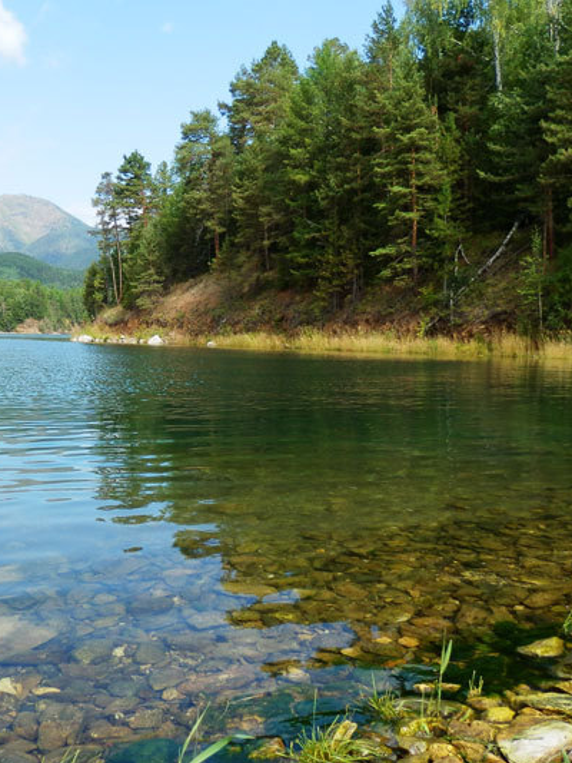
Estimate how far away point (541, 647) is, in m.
4.078
